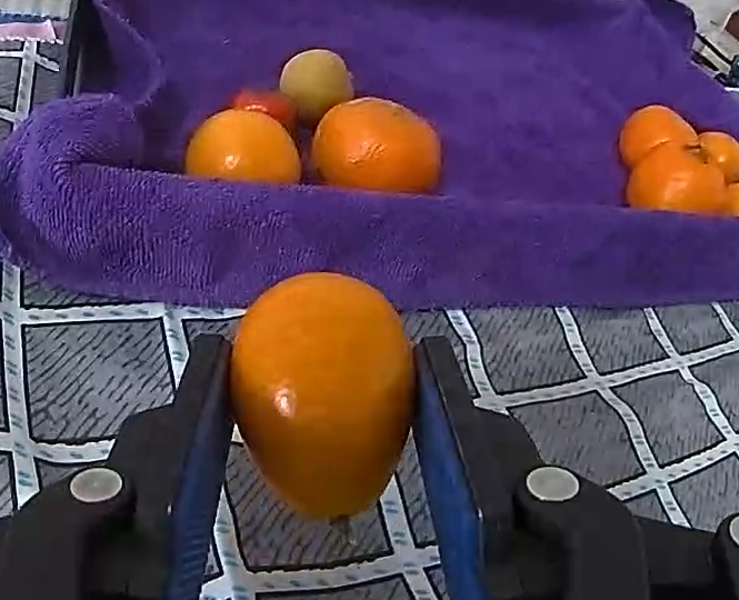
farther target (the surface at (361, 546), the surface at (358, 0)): the surface at (358, 0)
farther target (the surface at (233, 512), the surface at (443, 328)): the surface at (443, 328)
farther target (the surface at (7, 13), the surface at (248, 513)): the surface at (7, 13)
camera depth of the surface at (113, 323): 0.16 metres
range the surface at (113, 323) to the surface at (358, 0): 0.23 metres
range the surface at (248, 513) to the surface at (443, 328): 0.08 metres
